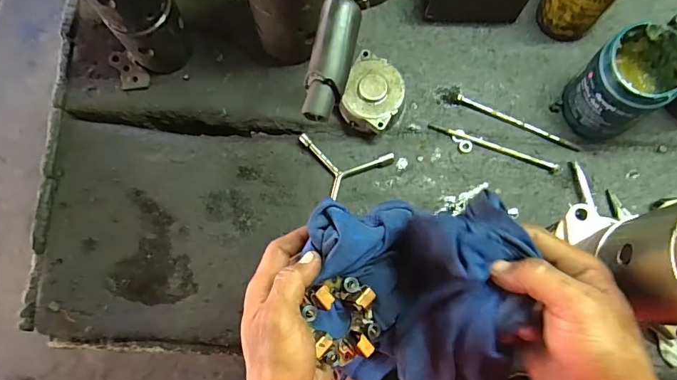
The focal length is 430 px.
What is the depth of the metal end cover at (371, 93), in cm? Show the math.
Opposite edges: (388, 61), (356, 131)
Physical size ~ 9.4 cm
Size in the image = sqrt((388 - 356)**2 + (131 - 61)**2) = 77 px
Depth = focal length * physical size / size in the image = 430 * 9.4 / 77 = 52.5 cm
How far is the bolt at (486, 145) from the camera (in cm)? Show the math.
Opposite edges: (427, 126), (557, 172)
Physical size ~ 17.1 cm
Size in the image = sqrt((557 - 427)**2 + (172 - 126)**2) = 138 px
Depth = focal length * physical size / size in the image = 430 * 17.1 / 138 = 53.3 cm
